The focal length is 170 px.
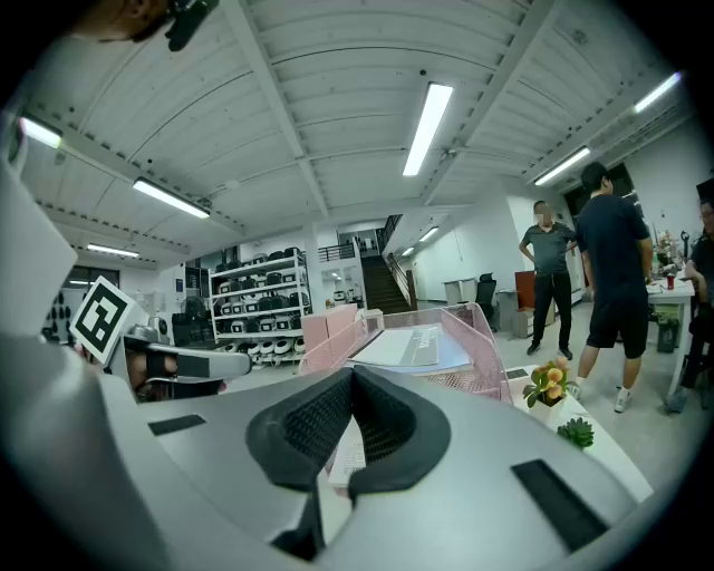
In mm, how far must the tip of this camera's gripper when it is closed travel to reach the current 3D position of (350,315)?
361

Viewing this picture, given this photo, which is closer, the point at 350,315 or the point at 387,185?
the point at 350,315

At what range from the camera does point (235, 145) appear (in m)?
1.299

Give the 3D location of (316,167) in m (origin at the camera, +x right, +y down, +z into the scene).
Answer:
(-0.528, -1.563, 2.010)

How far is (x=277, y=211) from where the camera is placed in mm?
2903

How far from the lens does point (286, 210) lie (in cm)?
292.9

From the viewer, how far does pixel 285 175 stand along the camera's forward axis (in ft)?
6.625

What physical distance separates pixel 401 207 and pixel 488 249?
1965 millimetres

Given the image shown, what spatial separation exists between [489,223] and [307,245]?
3.618 metres

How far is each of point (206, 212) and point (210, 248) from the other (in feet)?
6.407

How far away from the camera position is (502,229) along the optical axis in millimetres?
2417

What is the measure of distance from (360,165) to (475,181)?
2.264m

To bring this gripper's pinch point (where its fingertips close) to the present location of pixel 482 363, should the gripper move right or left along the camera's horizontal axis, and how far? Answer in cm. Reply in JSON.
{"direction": "right", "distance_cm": 16.0}

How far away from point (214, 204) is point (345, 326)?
319.7cm

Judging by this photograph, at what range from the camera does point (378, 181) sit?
2.506m

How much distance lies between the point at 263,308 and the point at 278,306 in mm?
311

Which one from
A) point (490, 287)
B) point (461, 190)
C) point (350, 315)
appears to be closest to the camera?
point (350, 315)

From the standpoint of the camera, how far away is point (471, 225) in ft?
10.561

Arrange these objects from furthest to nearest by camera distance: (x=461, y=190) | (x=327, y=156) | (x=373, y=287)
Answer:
(x=373, y=287)
(x=461, y=190)
(x=327, y=156)

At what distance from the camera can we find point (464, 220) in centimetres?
338.7

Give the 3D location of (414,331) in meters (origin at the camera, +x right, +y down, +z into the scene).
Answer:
(0.140, 0.117, 0.378)

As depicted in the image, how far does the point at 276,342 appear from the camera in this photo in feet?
9.065

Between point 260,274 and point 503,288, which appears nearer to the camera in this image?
point 503,288

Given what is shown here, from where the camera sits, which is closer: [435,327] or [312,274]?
[435,327]

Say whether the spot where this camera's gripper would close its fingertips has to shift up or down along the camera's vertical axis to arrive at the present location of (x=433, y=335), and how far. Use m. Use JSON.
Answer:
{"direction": "down", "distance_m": 0.056}

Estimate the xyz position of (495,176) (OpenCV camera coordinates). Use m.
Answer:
(2.576, -1.939, 2.248)

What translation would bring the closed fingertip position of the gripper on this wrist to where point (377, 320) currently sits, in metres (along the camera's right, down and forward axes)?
(0.073, 0.060, 0.381)
